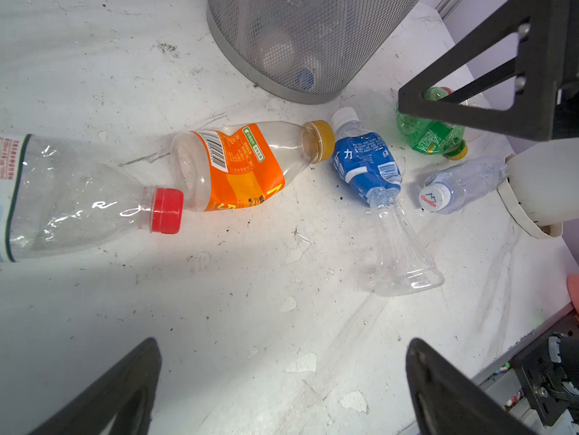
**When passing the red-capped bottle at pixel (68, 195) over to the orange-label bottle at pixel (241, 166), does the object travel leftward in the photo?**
No

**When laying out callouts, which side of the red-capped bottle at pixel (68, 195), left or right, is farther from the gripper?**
Left

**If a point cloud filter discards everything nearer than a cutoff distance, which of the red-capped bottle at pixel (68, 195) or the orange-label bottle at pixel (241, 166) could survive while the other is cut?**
The orange-label bottle

